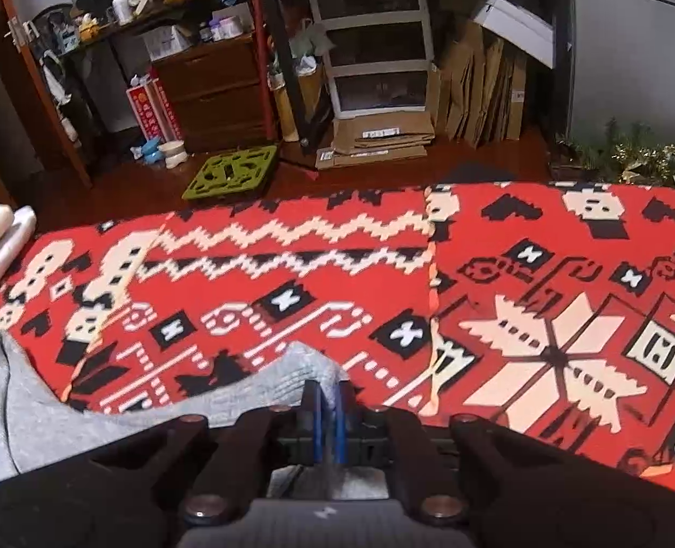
For my depth test, please say which of the spot at pixel column 467, row 54 and the spot at pixel column 507, row 466 is the farther object.
The spot at pixel column 467, row 54
I'd like to know the distance between the spot at pixel column 355, row 343 and the spot at pixel column 586, row 105. [cm]
~131.8 centimeters
Distance of the spot at pixel column 429, row 99 relative to the spot at pixel column 507, row 466 (cm)?
~158.7 centimeters
What's nearer the camera in this picture, the spot at pixel column 429, row 99 or the spot at pixel column 586, row 105?
The spot at pixel column 586, row 105
What's farther from the viewpoint: the spot at pixel column 355, row 343 or the spot at pixel column 96, row 18?
The spot at pixel column 96, row 18
